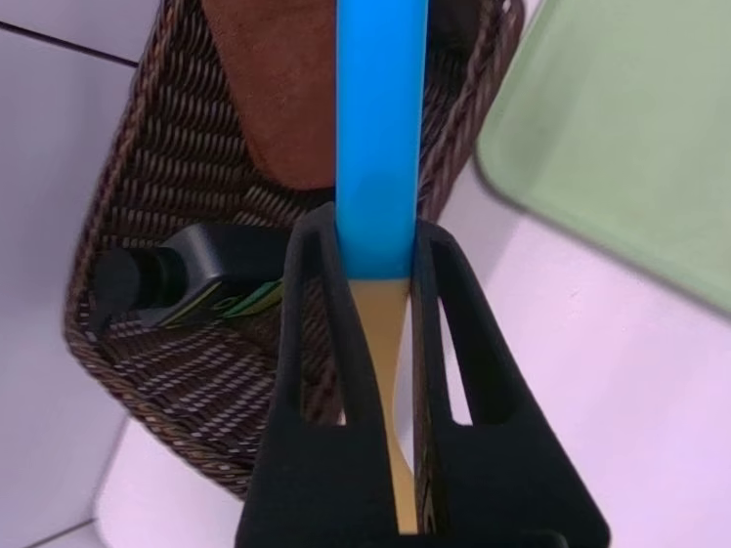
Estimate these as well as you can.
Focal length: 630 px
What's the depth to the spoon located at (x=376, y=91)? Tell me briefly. It's 104 millimetres away.
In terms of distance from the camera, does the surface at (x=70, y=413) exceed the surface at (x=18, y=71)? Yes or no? Yes.
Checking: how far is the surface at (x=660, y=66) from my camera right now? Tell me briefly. It's about 320 millimetres away.
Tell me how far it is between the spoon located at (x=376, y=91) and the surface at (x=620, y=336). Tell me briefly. roughly 276 millimetres
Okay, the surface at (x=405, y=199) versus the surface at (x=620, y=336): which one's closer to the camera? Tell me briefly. The surface at (x=405, y=199) is nearer.
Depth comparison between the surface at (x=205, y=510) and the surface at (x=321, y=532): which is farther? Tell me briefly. The farther one is the surface at (x=205, y=510).
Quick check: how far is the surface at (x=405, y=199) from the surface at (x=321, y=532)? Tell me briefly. approx 62 millimetres
